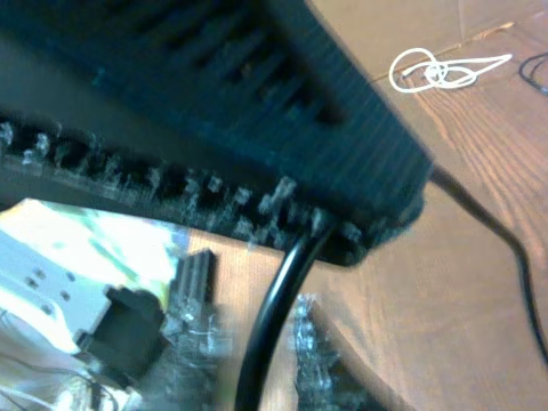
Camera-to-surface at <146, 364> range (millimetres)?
I'd say 365 mm.
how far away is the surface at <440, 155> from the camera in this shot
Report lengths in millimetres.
It's 552 mm away.
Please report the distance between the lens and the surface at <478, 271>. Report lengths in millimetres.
It's 407 mm away.
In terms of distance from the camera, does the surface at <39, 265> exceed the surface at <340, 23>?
no
